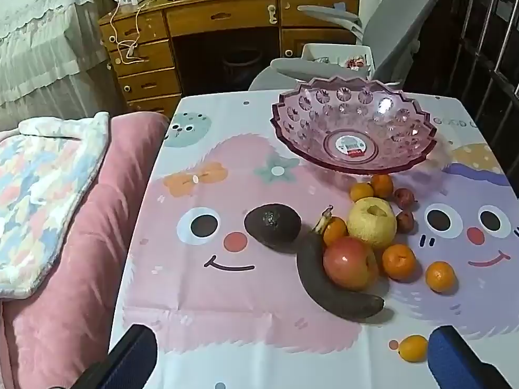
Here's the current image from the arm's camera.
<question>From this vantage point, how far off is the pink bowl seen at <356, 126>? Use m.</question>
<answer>The pink bowl seen at <356, 126> sits about 0.589 m away.</answer>
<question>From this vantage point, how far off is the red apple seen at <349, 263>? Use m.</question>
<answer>The red apple seen at <349, 263> sits about 0.369 m away.</answer>
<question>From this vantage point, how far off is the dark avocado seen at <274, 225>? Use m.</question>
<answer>The dark avocado seen at <274, 225> sits about 0.413 m away.</answer>
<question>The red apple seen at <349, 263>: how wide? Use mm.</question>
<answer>About 66 mm across.</answer>
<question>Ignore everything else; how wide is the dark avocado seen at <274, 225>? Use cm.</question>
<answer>I'd put it at 7.1 cm.</answer>
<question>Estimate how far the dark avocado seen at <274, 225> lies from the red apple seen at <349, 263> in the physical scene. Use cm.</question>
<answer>Looks like 10.9 cm.</answer>
